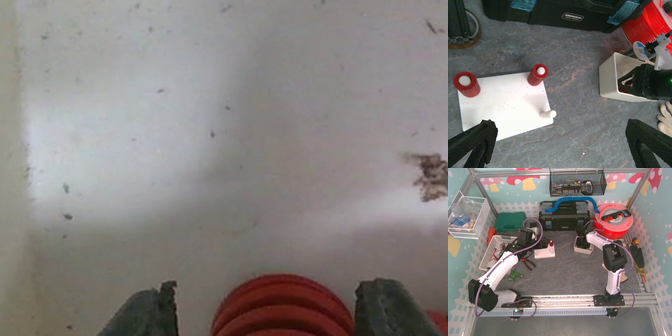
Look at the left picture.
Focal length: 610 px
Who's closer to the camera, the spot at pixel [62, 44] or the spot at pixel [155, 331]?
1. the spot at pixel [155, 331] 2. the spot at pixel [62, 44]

1

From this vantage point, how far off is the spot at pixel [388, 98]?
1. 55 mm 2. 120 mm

2

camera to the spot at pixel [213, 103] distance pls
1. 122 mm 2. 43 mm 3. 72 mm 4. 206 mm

1

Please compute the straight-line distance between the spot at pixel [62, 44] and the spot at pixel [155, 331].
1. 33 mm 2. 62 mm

2

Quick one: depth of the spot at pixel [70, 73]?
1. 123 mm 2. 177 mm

1

